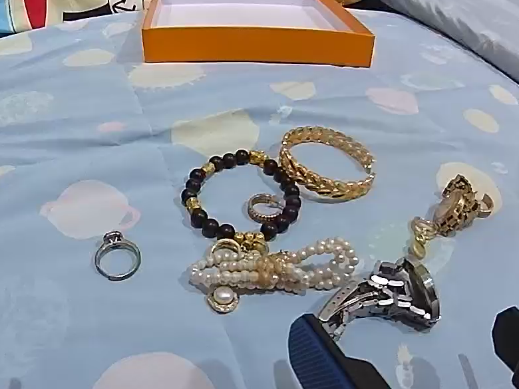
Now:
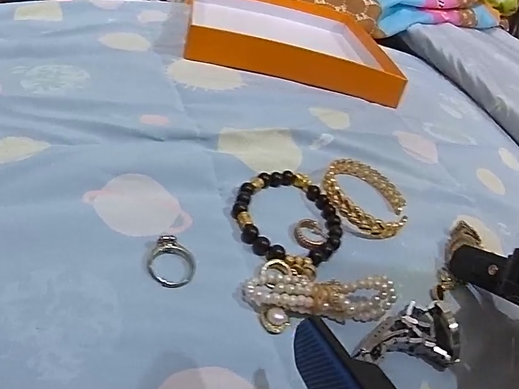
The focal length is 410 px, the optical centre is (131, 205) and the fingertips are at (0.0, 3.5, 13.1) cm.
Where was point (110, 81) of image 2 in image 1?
[71, 98]
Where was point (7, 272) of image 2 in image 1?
out of view
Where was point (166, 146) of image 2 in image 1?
[119, 149]
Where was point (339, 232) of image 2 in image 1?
[297, 201]
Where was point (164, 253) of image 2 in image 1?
[110, 249]
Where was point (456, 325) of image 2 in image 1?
[430, 279]
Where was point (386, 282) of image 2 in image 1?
[342, 244]
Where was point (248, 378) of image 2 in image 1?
[193, 360]
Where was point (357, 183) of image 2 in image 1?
[319, 149]
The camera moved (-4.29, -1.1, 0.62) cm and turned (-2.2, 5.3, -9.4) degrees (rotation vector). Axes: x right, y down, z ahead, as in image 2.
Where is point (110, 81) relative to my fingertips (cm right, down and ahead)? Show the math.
Match in image 1: (71, 98)
Lens distortion: small
With the camera's turn undone = (71, 98) rotated by (2.2, -5.3, 9.4) degrees = (51, 67)
Shift in x = 51 - 110 = -59 px
Pixels from centre = 51 - 131 = -80 px
Depth = (focal length * move right - pixels from centre * move ahead) / shift = (410 * (-4.29) - (-80) * 0.62) / (-59) = (-1758.9 - (-49.6)) / (-59) = -1709.3 / (-59) = 29.0 cm
Right of the camera: about -1.6 cm
Down from the camera: about -9.1 cm
From the fingertips = (right, down, depth) - fingertips = (-1.6, -9.1, 29.0) - (0.0, 3.5, 13.1) = (-1.6, -12.6, 15.9) cm
Between the fingers? no
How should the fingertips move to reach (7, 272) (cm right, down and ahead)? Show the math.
Match in image 1: out of view, so can't triangulate
Depth by eye: about 16.5 cm
Right of the camera: about -5.2 cm
Down from the camera: about 2.8 cm
From the fingertips = (right, down, depth) - fingertips = (-5.2, 2.8, 16.5) - (0.0, 3.5, 13.1) = (-5.2, -0.7, 3.4) cm
Between the fingers? no
